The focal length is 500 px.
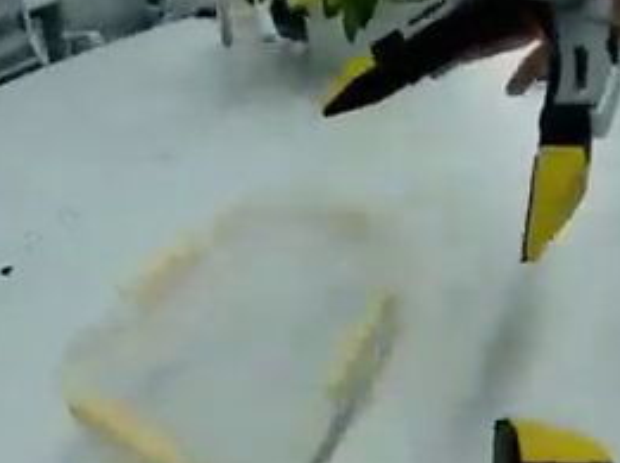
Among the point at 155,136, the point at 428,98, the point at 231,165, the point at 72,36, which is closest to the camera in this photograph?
the point at 231,165

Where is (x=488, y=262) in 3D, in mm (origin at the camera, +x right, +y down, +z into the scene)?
(137, 25, 365)

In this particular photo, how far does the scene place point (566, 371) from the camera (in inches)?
10.80

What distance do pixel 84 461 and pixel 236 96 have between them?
54.8 cm

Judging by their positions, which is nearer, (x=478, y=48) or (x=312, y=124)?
(x=478, y=48)

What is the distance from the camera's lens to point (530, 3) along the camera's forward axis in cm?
25.1

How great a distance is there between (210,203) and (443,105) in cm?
34.6

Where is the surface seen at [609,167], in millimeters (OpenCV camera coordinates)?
(335, -60, 477)

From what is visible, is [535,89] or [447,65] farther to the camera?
[535,89]

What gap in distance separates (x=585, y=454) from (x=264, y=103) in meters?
0.61

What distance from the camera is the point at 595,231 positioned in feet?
1.27

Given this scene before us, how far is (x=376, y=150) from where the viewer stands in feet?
1.69

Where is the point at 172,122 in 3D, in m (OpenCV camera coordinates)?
(-0.173, -0.138, 0.607)

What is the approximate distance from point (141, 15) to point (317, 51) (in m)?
2.01

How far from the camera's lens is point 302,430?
25.4 centimetres

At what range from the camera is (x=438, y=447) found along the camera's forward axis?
242mm

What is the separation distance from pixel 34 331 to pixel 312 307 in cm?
19.4

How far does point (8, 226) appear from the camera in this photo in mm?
417

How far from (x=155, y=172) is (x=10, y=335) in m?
0.24

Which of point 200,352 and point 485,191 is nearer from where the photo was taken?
point 200,352

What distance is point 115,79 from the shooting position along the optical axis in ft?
2.59

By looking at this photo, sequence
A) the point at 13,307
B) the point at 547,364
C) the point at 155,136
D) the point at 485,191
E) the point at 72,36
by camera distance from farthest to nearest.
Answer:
the point at 72,36 → the point at 155,136 → the point at 485,191 → the point at 13,307 → the point at 547,364

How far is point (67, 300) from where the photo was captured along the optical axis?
13.19 inches
